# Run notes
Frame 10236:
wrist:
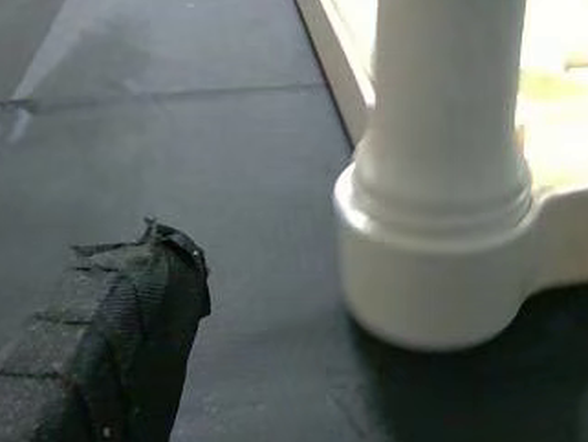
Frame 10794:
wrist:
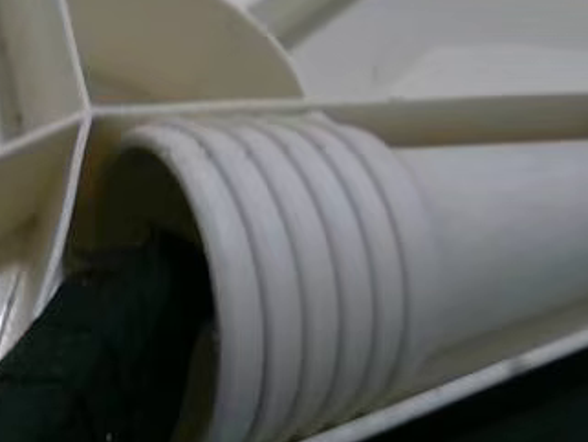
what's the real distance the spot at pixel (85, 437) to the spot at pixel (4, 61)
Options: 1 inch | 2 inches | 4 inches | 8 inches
4 inches
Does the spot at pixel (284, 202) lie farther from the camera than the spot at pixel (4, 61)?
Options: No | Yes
No
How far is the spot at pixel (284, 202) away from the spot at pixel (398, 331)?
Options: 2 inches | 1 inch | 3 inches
1 inch
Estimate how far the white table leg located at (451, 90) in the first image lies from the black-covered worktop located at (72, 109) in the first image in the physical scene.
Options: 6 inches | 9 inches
9 inches
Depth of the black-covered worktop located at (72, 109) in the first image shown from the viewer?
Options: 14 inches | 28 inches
14 inches
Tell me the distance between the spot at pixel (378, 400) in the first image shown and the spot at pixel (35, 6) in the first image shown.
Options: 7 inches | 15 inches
15 inches
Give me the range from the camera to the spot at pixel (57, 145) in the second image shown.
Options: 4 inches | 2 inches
4 inches
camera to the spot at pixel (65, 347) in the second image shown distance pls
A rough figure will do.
3 inches.
